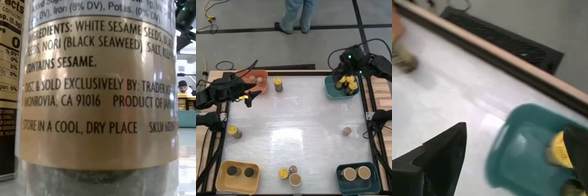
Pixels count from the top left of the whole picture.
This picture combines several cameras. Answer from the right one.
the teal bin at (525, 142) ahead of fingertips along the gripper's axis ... 7.8 in
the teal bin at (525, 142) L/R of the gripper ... right
